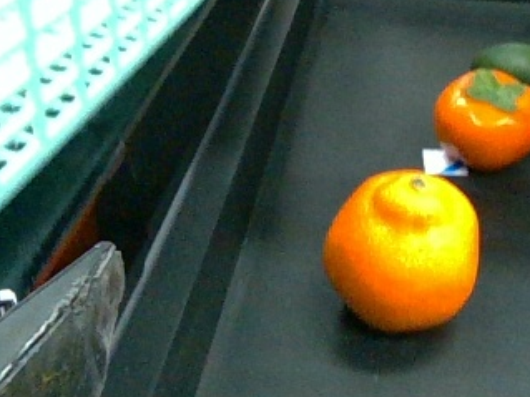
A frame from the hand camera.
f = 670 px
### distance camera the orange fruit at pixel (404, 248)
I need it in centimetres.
38.7 cm

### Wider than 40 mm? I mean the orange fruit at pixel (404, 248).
yes

